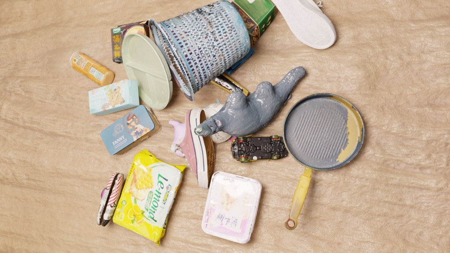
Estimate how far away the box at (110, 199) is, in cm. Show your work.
Edge pixels: (117, 172), (100, 225)
True size ≈ 16.1 cm
Size in the image = √((117 - 100)² + (225 - 172)²) = 56 px
Focal length ≈ 380 px
Distance = focal length × true size / size in the image = 380 × 16.1 / 56 = 109.3 cm
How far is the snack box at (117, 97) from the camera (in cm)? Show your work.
Edge pixels: (89, 103), (138, 90)
True size ≈ 15.5 cm
Size in the image = √((138 - 89)² + (103 - 90)²) = 51 px
Distance = focal length × true size / size in the image = 380 × 15.5 / 51 = 115.5 cm
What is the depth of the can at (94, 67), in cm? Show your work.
Edge pixels: (70, 56), (112, 82)
True size ≈ 15.5 cm
Size in the image = √((112 - 70)² + (82 - 56)²) = 49 px
Distance = focal length × true size / size in the image = 380 × 15.5 / 49 = 120.2 cm
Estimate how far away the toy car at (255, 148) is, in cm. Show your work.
Edge pixels: (231, 150), (284, 144)
True size ≈ 14.5 cm
Size in the image = √((284 - 231)² + (150 - 144)²) = 53 px
Distance = focal length × true size / size in the image = 380 × 14.5 / 53 = 104.0 cm
